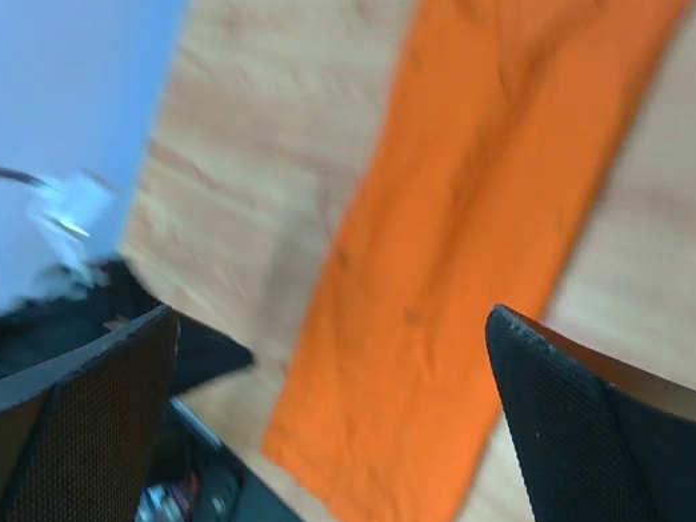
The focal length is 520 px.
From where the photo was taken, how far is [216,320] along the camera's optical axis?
1.870 ft

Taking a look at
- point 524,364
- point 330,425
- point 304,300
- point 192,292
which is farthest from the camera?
point 192,292

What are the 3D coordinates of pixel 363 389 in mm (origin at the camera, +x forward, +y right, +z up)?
(446, 13, -110)

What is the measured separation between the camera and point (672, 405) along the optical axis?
0.078 metres

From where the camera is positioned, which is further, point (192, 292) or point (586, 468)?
point (192, 292)

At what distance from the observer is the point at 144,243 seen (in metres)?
0.665

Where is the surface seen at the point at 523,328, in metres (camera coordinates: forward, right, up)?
(0.125, 0.042, -0.016)

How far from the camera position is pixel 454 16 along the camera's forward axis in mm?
407

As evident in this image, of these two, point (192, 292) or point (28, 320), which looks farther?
point (192, 292)

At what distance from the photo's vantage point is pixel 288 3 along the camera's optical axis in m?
0.531

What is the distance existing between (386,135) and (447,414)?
0.234 m

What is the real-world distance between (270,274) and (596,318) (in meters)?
0.305

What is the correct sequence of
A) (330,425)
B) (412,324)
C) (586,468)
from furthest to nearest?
1. (330,425)
2. (412,324)
3. (586,468)

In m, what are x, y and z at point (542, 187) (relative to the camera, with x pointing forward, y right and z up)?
(0.354, 0.133, 0.051)

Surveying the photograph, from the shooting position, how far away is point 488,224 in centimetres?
38.6

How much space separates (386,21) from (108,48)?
39.0 centimetres

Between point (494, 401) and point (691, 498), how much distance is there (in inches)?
12.76

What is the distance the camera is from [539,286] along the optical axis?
36.3cm

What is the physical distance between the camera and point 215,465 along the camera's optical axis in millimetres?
548

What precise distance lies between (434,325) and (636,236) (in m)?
0.154

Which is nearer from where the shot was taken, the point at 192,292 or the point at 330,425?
the point at 330,425

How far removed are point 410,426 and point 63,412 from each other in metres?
0.359

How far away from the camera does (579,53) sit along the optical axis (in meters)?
0.348
